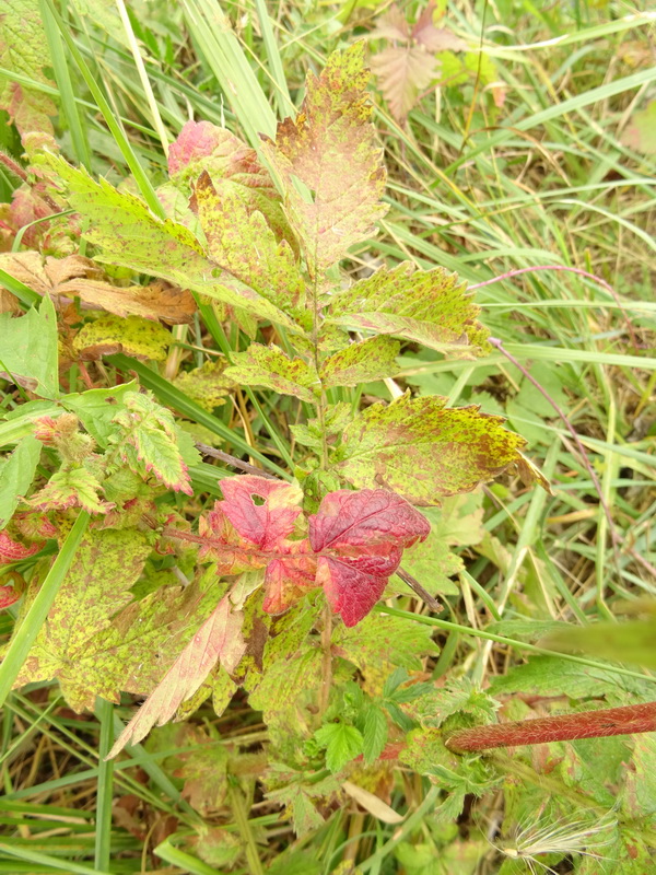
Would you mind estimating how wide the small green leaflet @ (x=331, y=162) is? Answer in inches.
About 1 inch across.

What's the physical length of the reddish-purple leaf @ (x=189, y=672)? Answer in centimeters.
Roughly 4 centimeters.

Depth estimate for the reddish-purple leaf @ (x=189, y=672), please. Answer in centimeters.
Around 18 centimeters.

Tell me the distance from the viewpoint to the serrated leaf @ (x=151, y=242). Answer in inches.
7 inches from the camera.

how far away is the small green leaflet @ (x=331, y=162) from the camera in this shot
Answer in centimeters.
I'd estimate 19 centimeters.

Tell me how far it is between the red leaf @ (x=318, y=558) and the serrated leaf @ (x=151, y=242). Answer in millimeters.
They're about 82 millimeters apart.

